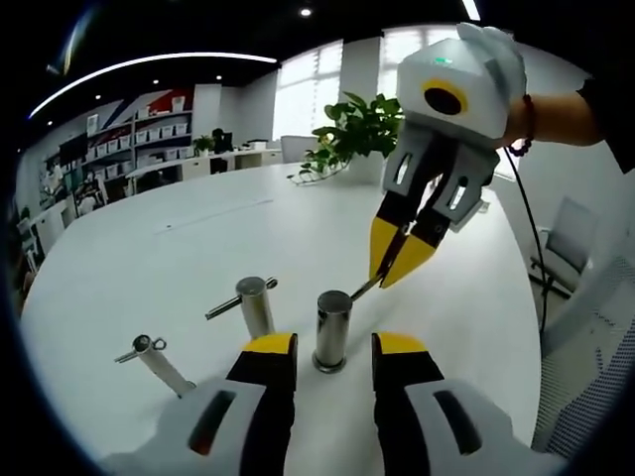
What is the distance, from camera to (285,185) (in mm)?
643

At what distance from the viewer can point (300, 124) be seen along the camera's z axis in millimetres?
3405

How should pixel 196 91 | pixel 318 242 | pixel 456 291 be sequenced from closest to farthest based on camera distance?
pixel 456 291 < pixel 318 242 < pixel 196 91

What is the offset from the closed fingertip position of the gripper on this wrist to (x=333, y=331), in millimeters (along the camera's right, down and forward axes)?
(-1, -6, 0)

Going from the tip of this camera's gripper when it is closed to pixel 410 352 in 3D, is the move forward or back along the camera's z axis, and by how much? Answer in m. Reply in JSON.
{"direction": "back", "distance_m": 0.035}

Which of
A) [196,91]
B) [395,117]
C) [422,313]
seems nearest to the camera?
[422,313]

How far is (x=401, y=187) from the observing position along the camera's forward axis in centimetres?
14.1

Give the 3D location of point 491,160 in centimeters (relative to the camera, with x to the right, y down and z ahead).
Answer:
(11.0, -5.6, 10.4)

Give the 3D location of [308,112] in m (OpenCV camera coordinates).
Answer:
(-0.391, -2.273, 3.189)

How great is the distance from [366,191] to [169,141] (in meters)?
4.962

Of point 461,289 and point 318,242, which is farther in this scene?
point 318,242

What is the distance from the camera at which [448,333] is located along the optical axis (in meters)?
0.164

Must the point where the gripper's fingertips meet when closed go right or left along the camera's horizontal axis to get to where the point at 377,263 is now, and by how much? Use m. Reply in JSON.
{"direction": "right", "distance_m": 0.031}

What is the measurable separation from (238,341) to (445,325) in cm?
19.1

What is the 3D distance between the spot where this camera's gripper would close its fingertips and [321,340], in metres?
0.012

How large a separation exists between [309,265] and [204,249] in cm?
16.1

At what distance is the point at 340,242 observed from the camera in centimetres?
32.0

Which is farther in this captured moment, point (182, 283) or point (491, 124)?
point (182, 283)

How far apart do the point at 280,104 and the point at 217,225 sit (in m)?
4.391

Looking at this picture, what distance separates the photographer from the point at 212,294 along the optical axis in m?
0.194

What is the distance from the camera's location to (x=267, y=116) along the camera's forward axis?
12.899ft

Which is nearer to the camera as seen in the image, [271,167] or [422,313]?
[422,313]

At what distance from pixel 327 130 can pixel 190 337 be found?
2.381 feet

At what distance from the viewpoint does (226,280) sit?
217 millimetres

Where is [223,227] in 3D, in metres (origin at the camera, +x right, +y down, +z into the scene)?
(-0.191, -0.026, 0.342)

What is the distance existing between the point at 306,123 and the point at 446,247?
369.2 cm

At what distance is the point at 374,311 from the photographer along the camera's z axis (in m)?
0.193
